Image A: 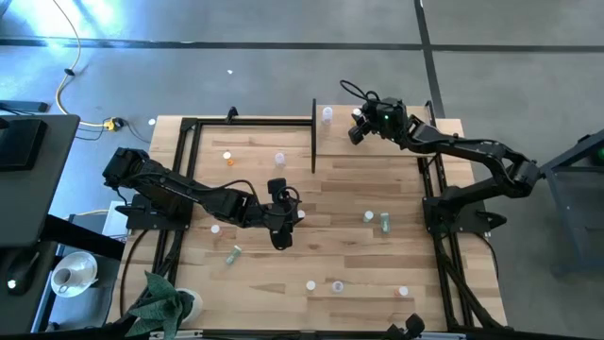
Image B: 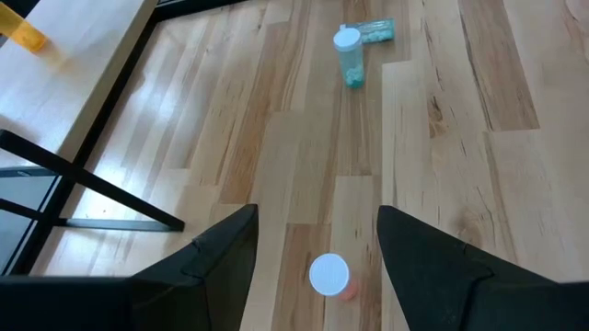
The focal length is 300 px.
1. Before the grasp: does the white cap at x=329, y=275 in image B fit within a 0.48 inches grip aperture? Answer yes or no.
No
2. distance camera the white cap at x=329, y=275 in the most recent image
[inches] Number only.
7.5
